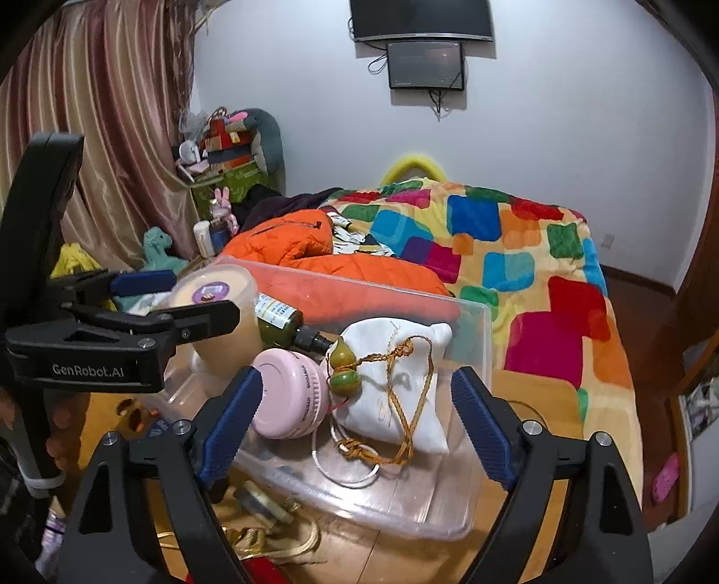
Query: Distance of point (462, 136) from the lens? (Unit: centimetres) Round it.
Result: About 125 centimetres
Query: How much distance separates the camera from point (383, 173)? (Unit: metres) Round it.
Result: About 1.56 metres
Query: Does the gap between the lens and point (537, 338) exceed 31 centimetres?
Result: Yes
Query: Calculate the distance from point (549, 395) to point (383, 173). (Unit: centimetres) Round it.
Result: About 161 centimetres
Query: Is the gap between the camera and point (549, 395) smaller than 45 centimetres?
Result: Yes
